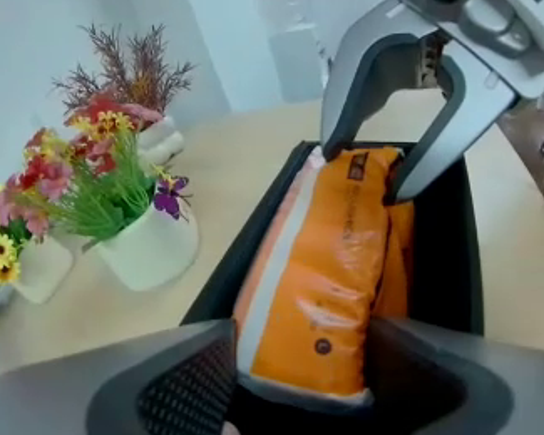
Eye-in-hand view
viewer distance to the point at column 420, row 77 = 14.7 centimeters
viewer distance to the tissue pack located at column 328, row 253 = 11.6 centimeters
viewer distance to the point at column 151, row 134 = 46.9 centimeters
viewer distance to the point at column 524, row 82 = 8.3 centimeters
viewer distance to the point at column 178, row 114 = 102.2 centimeters
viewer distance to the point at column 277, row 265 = 11.7 centimeters
